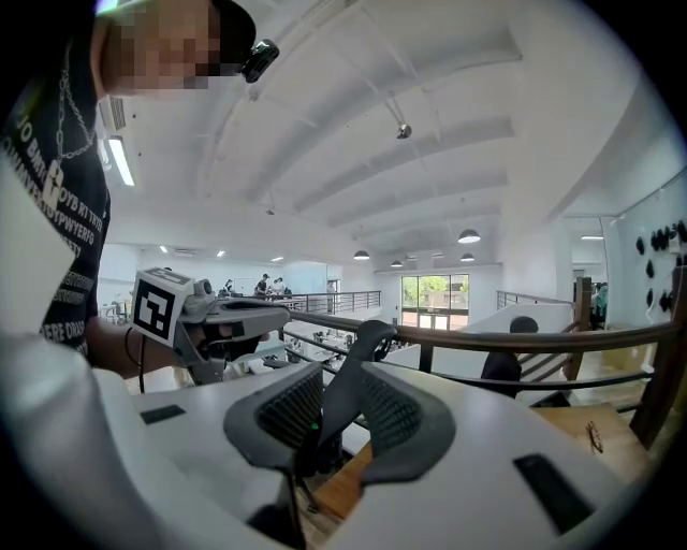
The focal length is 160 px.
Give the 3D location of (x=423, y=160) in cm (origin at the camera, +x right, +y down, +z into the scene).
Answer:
(155.3, -231.0, 259.5)

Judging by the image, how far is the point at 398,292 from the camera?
650.7cm

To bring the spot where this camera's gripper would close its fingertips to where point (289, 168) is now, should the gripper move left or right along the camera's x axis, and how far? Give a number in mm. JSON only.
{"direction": "left", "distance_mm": 1008}

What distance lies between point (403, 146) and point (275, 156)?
7.677ft

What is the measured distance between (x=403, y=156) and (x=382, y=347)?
3408mm

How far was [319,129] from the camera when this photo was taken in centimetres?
196.0

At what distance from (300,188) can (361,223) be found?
2.417m

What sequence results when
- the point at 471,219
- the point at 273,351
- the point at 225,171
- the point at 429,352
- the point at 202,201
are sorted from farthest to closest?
the point at 471,219 → the point at 202,201 → the point at 225,171 → the point at 273,351 → the point at 429,352

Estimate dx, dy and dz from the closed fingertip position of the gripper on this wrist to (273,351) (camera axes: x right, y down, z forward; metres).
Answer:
(-0.563, 0.537, 1.071)

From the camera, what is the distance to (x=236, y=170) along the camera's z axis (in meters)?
2.526

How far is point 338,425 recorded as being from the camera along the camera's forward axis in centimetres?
51.0

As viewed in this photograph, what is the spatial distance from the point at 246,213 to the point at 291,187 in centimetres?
142.1

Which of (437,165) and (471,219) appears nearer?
(437,165)

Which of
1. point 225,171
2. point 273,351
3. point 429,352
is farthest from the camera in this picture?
point 225,171

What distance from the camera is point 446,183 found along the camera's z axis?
318.0 cm

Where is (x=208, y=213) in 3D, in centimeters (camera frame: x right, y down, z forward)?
(-332.4, -159.5, 314.6)

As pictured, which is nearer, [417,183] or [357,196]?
[417,183]

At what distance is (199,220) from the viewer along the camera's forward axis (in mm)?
3027

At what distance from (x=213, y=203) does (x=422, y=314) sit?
782.7 cm

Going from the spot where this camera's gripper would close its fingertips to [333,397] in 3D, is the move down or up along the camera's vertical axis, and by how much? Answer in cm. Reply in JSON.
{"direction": "down", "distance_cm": 56.8}

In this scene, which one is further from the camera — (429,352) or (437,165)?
(437,165)

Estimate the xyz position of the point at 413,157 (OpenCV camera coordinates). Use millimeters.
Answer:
(1304, -2271, 2502)

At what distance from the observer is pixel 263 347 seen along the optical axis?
1.168 metres

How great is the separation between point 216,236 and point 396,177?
459.3cm

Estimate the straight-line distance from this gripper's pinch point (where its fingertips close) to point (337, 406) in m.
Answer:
0.750

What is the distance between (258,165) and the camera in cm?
258.5

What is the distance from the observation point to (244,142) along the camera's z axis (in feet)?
6.327
